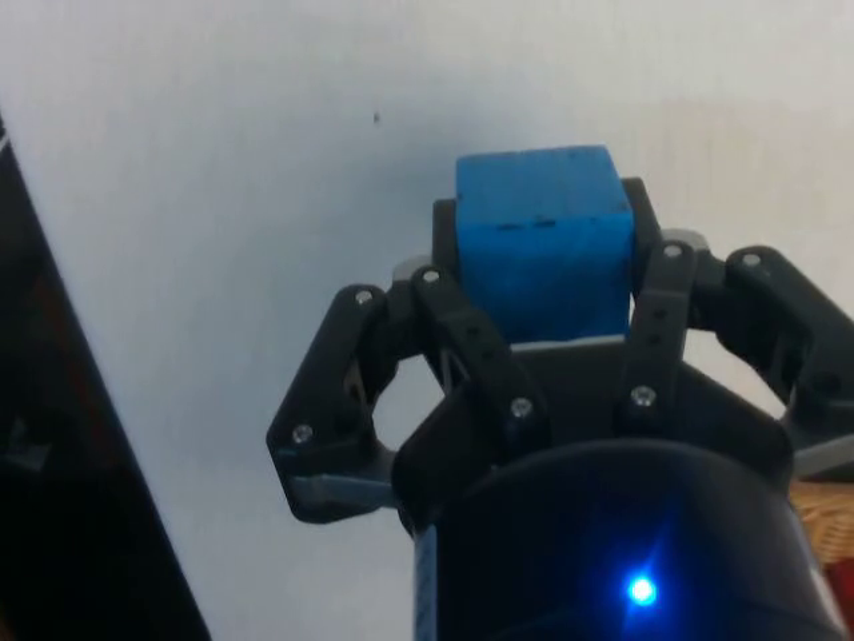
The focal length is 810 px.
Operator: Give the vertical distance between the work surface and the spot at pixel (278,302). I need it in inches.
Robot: 0.0 inches
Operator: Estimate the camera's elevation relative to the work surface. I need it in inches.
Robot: 13.0 inches
